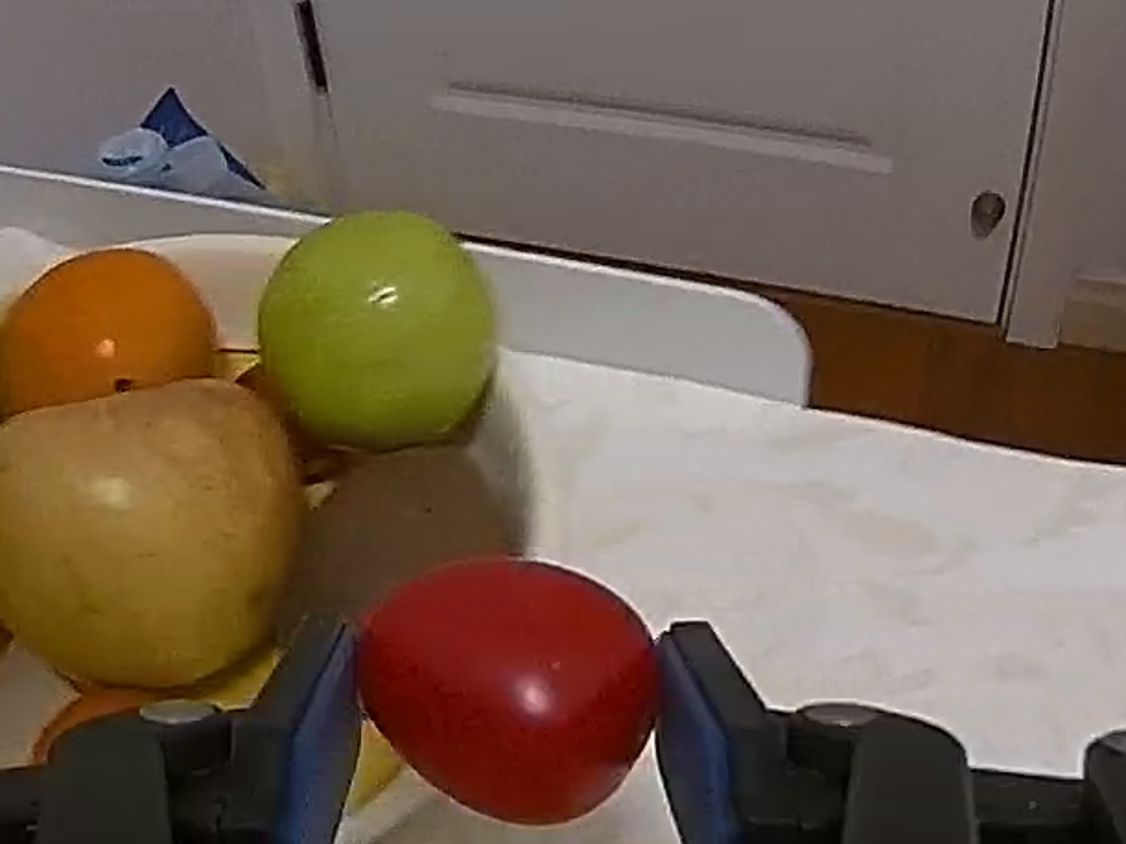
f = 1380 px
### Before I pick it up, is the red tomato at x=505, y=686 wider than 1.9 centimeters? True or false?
True.

